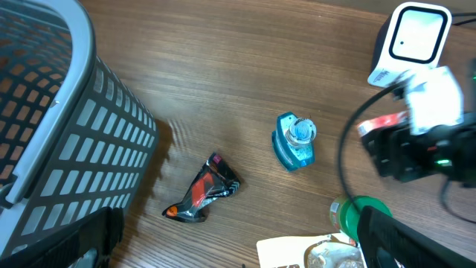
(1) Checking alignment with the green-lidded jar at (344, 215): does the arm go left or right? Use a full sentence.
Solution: In the photo, the green-lidded jar at (344, 215) is found to the right of the gripper.
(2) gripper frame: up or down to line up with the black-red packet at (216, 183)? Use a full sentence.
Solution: To aim directly at the black-red packet at (216, 183), the end effector must shift, in its own frame, down.
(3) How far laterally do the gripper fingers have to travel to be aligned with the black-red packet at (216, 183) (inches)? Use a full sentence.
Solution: The left-right offset of the black-red packet at (216, 183) with respect to the end effector is 1.6 inches left.
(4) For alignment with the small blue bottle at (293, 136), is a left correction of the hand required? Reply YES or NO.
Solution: NO.
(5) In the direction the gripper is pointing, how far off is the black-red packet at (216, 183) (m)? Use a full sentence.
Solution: In the pointing direction, the distance still to close between the jaws and the black-red packet at (216, 183) is 0.274 metres.
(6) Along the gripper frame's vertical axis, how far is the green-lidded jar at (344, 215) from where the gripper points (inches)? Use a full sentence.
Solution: The gripper's vertical error to the green-lidded jar at (344, 215), expressed in its own frame, is 7.1 inches down.
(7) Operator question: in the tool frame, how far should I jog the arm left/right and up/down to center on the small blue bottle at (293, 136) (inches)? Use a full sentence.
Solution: In the end effector's frame, pointing the fingers straight at the small blue bottle at (293, 136) calls for a shift of 2.5 inches right and 2.0 inches down.
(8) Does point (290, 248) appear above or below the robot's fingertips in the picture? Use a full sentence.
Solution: Point (290, 248) appears below the robot's fingertips in the picture.
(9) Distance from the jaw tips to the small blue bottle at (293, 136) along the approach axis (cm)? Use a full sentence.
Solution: The fingertips would come level with the small blue bottle at (293, 136) after a forward move of 17.6 centimetres.
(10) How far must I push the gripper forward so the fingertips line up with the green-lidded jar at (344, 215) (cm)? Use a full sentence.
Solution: Along the tool axis, the green-lidded jar at (344, 215) sits beyond the tool tip by 18.5 centimetres.
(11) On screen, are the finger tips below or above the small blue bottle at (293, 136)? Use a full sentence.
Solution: In the photo, the finger tips are below the small blue bottle at (293, 136).
